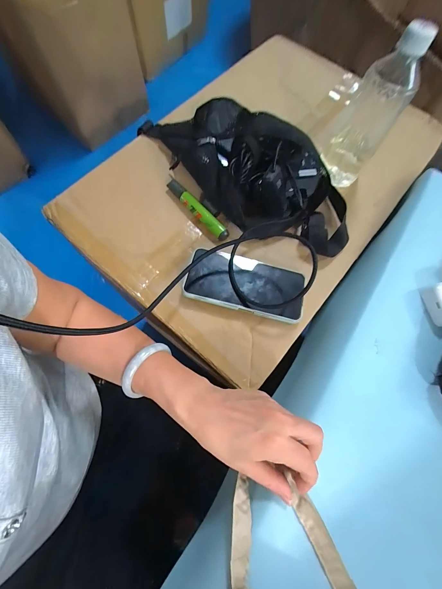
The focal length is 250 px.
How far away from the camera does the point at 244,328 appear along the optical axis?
343 mm

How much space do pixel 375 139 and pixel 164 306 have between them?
1.208 ft

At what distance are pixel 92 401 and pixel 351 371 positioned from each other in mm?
370

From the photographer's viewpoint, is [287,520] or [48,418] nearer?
[287,520]

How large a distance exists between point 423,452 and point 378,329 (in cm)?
13.4

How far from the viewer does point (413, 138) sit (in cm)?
45.8

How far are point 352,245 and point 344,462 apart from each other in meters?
0.28

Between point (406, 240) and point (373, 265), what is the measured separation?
5.6cm

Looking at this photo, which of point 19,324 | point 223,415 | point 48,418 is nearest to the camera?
point 19,324

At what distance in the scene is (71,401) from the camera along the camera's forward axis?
14.52 inches

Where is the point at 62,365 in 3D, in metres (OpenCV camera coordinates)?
(-0.241, 0.108, 0.387)

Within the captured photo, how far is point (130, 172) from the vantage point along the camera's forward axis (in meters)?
0.41

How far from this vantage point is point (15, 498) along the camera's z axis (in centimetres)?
19.0

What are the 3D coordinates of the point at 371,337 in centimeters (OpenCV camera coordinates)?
(18.2, 5.2, 30.8)

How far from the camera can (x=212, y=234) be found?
387mm

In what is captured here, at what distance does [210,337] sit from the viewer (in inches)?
13.30

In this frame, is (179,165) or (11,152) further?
(11,152)

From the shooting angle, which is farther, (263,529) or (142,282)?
(142,282)

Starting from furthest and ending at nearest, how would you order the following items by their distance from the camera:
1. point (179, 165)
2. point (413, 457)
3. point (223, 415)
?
point (179, 165) > point (413, 457) > point (223, 415)

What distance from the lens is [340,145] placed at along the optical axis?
37.7cm

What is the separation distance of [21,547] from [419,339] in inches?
20.18

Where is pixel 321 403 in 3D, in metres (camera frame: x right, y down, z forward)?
(0.118, 0.128, 0.298)

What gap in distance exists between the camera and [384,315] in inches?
12.46
